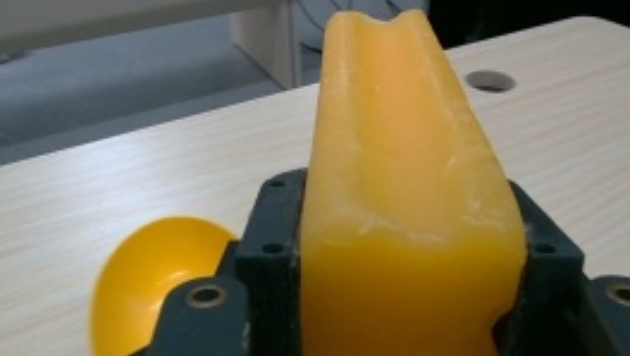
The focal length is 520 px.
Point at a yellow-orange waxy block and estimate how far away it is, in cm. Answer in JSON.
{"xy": [411, 240], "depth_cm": 7.0}
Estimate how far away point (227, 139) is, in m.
0.436
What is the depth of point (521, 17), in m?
1.467
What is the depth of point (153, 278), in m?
0.267
